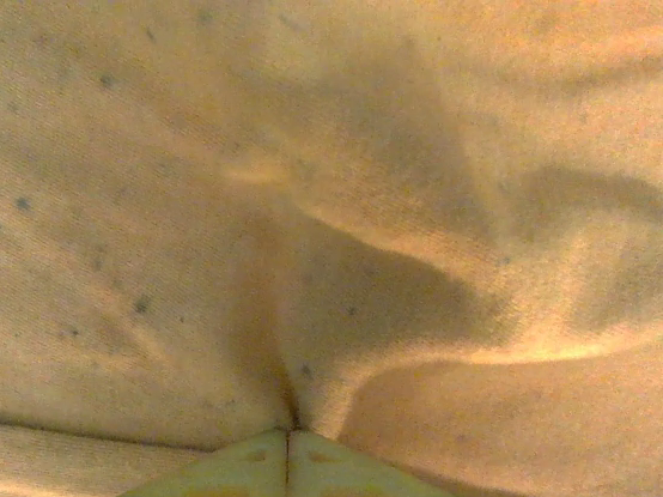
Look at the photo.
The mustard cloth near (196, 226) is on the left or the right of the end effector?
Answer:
left
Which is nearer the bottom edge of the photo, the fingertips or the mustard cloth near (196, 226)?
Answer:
the fingertips
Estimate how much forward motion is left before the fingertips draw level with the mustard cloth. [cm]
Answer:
1.7 cm
